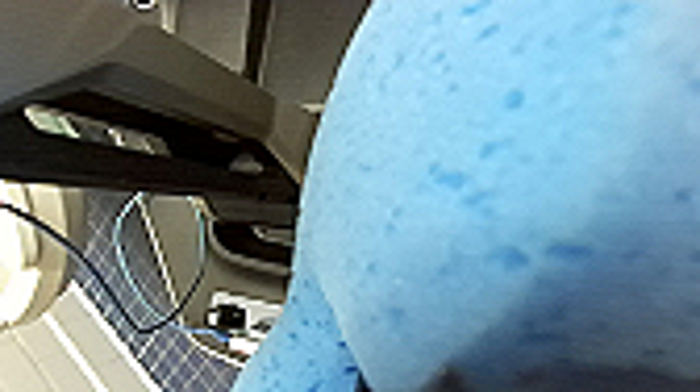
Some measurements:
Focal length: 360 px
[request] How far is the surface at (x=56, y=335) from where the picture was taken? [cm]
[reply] 95.9 cm
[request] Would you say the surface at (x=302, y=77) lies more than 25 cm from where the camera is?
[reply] Yes
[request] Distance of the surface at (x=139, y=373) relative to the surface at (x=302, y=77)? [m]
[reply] 0.987 m
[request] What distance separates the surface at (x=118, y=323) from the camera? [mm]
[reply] 1044 mm
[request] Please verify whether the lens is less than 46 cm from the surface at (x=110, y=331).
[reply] No
